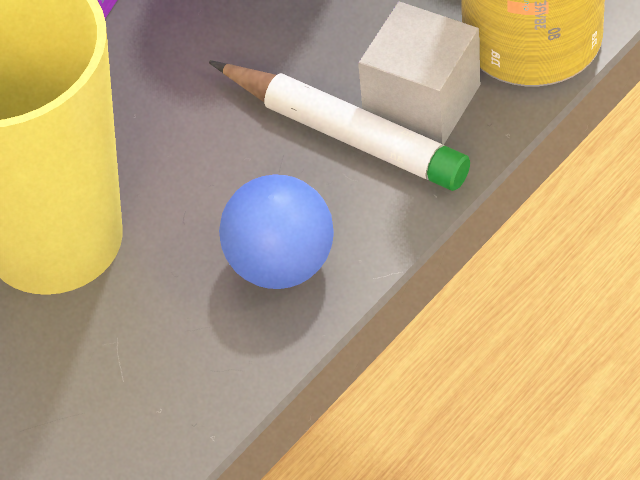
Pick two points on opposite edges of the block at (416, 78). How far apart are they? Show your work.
Actual span ≈ 4.3 cm
Opposite edges: (397, 123), (444, 16)
Span in pixels = sqrt((444 - 397)^2 + (123 - 16)^2) = 117 px
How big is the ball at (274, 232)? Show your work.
Actual span ≈ 3.9 cm
Opposite edges: (236, 272), (316, 191)
Span in pixels = sqrt((316 - 236)^2 + (272 - 191)^2) = 114 px
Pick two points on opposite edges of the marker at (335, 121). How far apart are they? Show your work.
Actual span ≈ 1.3 cm
Opposite edges: (330, 135), (345, 102)
Span in pixels = sqrt((345 - 330)^2 + (135 - 102)^2) = 36 px
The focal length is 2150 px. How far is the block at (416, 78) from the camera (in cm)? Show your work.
Depth = focal length * actual span / span in pixels = 2150 * 4.3 / 117 = 79.0 cm
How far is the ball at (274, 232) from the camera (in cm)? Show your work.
Depth = focal length * actual span / span in pixels = 2150 * 3.9 / 114 = 73.6 cm
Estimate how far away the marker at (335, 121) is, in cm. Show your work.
Depth = focal length * actual span / span in pixels = 2150 * 1.3 / 36 = 77.6 cm
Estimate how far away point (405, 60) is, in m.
0.774
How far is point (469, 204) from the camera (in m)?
0.775
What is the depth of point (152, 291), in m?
0.763
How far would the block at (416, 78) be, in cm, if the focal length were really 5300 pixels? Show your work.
Depth = focal length * actual span / span in pixels = 5300 * 4.3 / 117 = 194.8 cm
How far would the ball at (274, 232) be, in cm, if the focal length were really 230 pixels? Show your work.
Depth = focal length * actual span / span in pixels = 230 * 3.9 / 114 = 7.9 cm
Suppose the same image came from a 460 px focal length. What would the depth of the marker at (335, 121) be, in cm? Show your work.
Depth = focal length * actual span / span in pixels = 460 * 1.3 / 36 = 16.6 cm
